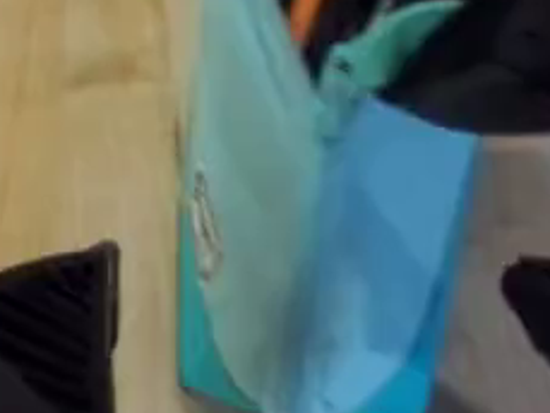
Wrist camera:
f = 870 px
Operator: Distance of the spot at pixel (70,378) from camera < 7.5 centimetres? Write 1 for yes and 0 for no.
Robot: 0
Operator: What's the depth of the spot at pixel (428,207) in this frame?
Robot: roughly 26.7 centimetres
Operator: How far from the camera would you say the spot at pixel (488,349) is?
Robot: roughly 30.1 centimetres
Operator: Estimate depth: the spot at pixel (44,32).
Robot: roughly 37.8 centimetres
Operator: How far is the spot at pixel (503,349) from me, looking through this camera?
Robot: roughly 30.1 centimetres
